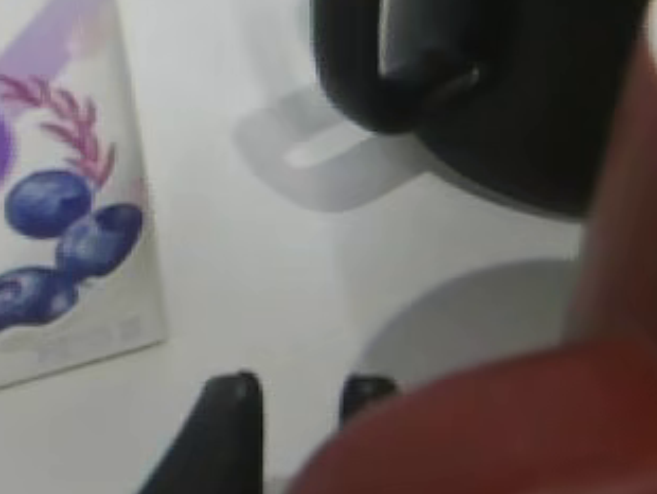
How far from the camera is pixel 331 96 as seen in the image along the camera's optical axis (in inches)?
6.77

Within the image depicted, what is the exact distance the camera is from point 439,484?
6.7 cm

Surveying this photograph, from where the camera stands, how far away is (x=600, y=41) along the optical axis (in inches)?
6.71

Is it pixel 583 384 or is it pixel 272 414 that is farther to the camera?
pixel 272 414

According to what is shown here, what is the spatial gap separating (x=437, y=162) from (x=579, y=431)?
0.140 meters

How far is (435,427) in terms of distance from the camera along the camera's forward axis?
0.070 metres

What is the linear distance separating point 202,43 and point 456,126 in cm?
7.8

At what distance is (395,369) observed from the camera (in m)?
0.168

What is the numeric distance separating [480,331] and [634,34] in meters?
0.054

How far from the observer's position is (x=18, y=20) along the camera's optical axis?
126 mm

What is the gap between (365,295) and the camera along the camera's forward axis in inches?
7.09

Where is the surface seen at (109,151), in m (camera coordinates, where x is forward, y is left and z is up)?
(0.144, 0.031, 0.013)

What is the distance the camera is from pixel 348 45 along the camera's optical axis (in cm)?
16.3

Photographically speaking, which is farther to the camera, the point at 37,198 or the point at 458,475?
the point at 37,198

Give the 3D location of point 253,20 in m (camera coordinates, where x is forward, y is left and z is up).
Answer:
(0.252, 0.018, 0.056)

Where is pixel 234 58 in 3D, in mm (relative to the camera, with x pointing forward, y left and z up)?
(239, 22, 44)

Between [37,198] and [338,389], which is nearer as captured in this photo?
[37,198]

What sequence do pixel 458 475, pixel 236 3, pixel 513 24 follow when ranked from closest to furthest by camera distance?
pixel 458 475 → pixel 513 24 → pixel 236 3

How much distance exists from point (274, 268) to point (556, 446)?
119mm

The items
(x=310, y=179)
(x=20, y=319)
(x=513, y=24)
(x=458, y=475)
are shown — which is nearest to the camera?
(x=458, y=475)

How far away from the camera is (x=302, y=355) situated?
17.0 centimetres

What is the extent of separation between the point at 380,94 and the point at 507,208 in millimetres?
40

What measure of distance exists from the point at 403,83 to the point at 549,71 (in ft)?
0.080
